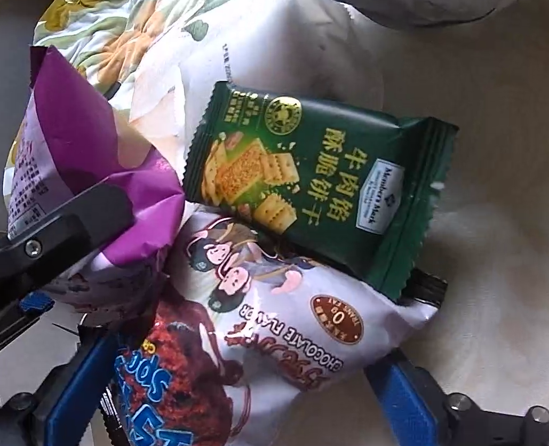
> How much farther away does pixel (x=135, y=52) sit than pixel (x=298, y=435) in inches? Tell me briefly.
The front-to-back separation from pixel (x=298, y=435) back to pixel (x=135, y=52) is 20.6 inches.
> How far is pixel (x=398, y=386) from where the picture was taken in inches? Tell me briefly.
Measured from the camera, pixel (x=398, y=386) is 3.3 inches away.
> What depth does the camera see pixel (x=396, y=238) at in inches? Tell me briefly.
Relative to the camera, pixel (x=396, y=238) sits at a depth of 3.4 inches.
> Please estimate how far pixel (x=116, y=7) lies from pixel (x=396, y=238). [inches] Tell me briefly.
The actual distance between pixel (x=116, y=7) and pixel (x=396, y=238) is close to 41.6 inches.
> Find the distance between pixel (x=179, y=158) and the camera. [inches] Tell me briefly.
The z-distance from the camera to pixel (x=179, y=158) is 8.0 inches.
